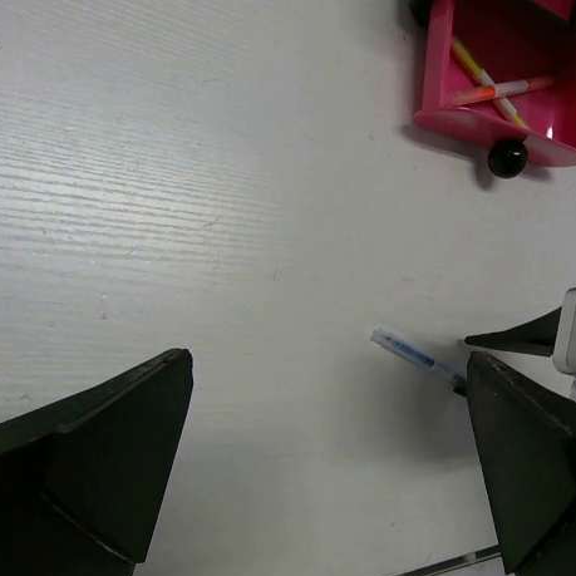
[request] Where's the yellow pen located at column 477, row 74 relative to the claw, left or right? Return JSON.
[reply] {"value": "right"}
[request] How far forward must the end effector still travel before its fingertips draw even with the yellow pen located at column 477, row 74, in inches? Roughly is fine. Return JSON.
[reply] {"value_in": 12}
